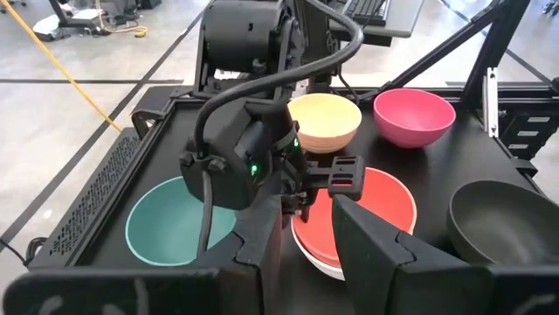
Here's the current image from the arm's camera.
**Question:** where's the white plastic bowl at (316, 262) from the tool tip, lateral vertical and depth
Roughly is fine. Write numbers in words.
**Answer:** Right thirty-one millimetres / down one hundred seventy-three millimetres / forward one hundred seventy-eight millimetres

